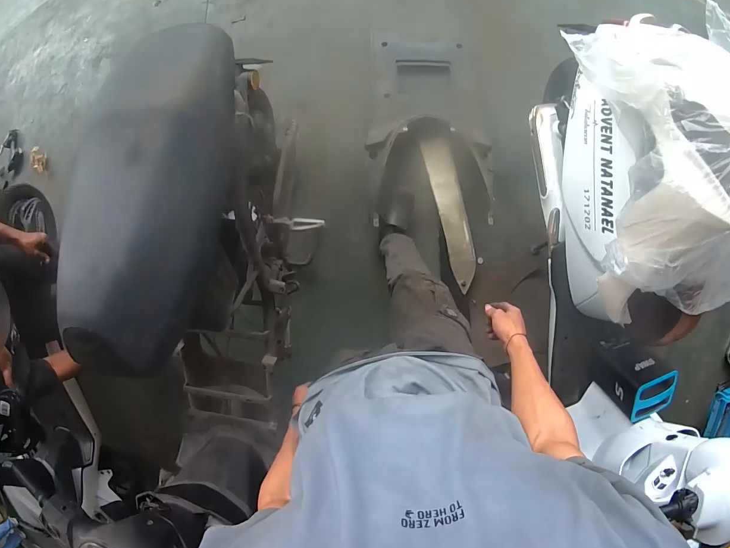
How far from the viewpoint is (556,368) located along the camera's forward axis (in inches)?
44.32

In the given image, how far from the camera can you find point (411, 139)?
1.320 meters

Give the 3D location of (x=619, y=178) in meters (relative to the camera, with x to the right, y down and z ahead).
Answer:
(0.566, -0.216, 0.657)

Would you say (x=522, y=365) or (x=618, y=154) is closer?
(x=522, y=365)

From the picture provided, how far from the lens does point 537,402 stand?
47.0 centimetres

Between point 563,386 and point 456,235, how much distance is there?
69.5cm

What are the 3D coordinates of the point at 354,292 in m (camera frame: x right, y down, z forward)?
(-0.036, 0.065, 1.322)

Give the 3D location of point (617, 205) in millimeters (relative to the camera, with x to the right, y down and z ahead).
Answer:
(574, -158, 686)

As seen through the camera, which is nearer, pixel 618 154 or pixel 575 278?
pixel 618 154

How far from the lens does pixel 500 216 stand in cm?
139.3

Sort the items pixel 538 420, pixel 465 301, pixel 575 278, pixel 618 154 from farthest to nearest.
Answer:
pixel 465 301 → pixel 575 278 → pixel 618 154 → pixel 538 420

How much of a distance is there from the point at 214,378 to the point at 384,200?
0.901 meters

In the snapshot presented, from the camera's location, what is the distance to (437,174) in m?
1.340

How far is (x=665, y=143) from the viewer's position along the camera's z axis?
1.481 ft

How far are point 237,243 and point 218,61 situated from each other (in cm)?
46.0

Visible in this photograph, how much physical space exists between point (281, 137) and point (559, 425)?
3.262 feet

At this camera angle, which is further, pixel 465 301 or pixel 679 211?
pixel 465 301

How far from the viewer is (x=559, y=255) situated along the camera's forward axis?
966mm

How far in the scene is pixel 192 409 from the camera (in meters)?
1.126

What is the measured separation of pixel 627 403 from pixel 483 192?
0.939 m

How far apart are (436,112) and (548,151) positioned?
0.491m

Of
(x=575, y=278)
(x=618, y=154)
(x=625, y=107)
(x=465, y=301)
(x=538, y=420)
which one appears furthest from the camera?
(x=465, y=301)

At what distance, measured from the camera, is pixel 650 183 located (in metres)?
0.496
